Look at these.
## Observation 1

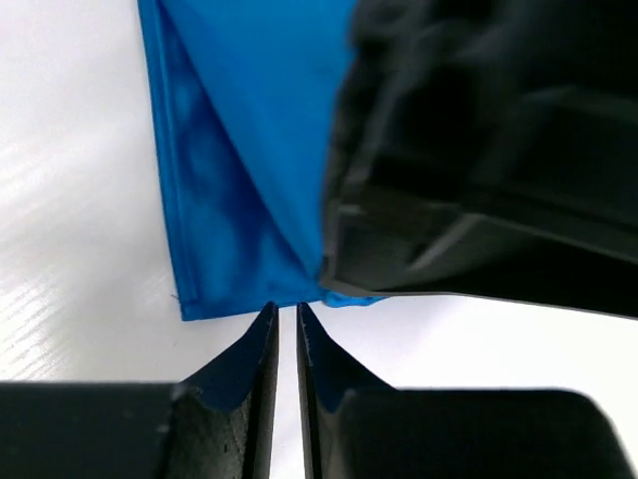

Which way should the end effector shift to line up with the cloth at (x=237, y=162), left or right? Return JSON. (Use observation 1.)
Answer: {"value": "left"}
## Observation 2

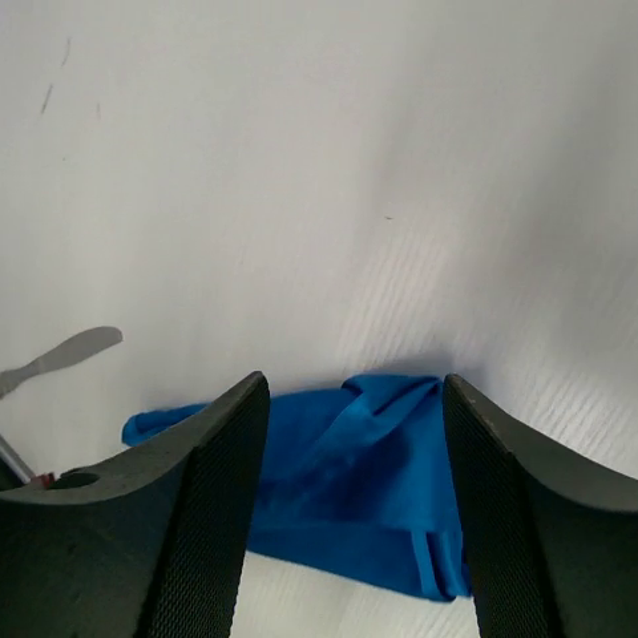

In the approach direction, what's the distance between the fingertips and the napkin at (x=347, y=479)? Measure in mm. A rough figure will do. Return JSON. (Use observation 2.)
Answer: {"value_mm": 20}
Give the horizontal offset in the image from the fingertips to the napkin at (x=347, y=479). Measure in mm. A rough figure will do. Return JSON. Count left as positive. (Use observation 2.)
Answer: {"left_mm": 4}
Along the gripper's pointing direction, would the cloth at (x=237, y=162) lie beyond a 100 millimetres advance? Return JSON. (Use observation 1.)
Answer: {"value": false}
